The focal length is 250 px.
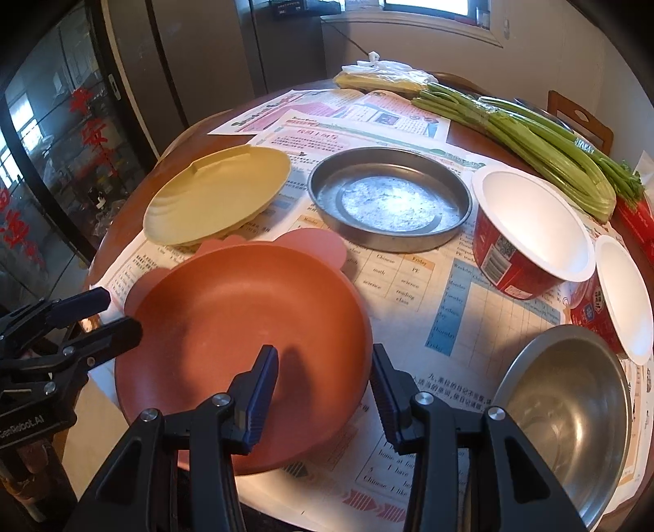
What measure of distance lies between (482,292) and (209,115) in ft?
3.874

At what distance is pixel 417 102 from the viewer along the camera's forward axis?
35.3 cm

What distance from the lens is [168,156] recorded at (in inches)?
13.13

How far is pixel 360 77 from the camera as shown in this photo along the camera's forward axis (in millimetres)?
379

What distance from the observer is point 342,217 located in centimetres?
19.4

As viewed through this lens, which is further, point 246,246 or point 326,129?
point 326,129

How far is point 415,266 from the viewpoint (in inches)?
6.42

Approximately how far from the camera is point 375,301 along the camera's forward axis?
15.2 centimetres

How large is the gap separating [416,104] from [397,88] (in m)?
0.063

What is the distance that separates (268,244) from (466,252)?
14.1cm

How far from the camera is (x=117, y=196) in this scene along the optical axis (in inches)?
44.88

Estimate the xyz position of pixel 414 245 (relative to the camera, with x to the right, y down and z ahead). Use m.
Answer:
(0.060, -0.027, 0.158)

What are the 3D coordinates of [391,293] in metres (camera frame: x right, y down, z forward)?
(0.042, 0.004, 0.154)

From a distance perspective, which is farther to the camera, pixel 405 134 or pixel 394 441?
pixel 405 134

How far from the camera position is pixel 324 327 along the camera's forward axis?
0.445 ft

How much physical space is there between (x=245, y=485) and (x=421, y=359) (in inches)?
4.76

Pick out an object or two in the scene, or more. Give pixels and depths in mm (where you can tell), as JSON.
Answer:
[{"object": "wooden chair", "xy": [580, 115]}, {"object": "steel bowl", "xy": [568, 413]}, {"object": "plastic bag", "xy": [384, 76], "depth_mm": 366}, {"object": "yellow shell-shaped plate", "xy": [220, 201], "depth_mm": 212}, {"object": "round metal pan", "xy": [388, 199], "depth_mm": 205}]

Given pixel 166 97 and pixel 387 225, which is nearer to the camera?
pixel 387 225
